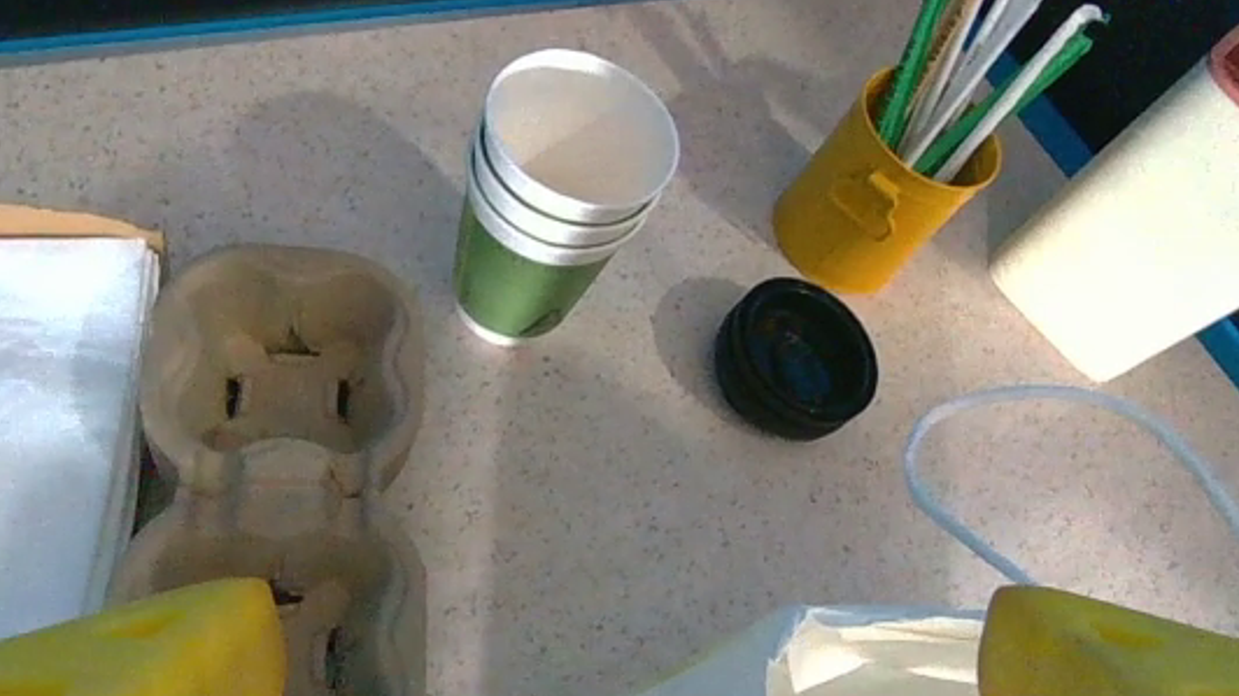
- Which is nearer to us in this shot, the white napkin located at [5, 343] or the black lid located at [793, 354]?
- the white napkin
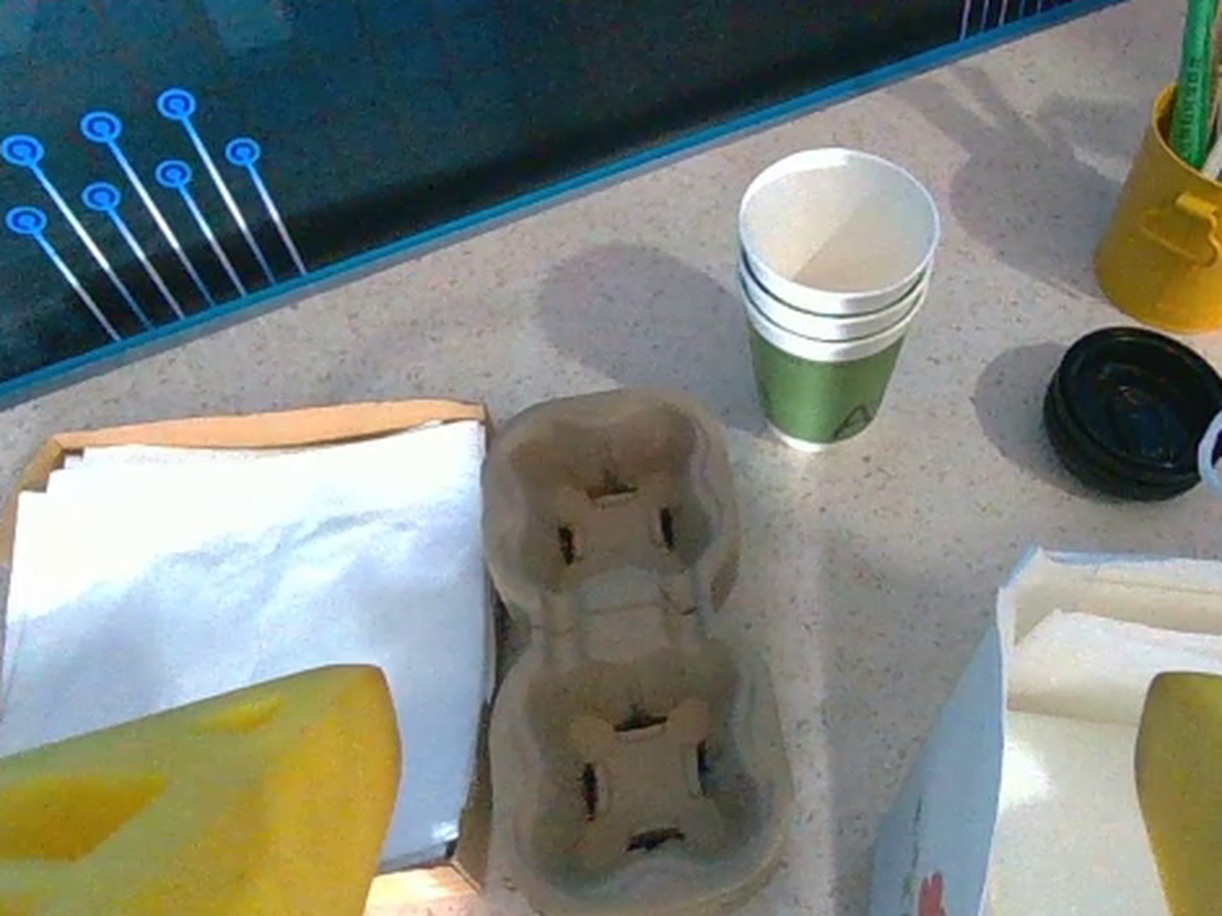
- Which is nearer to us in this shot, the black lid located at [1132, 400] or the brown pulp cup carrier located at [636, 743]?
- the brown pulp cup carrier
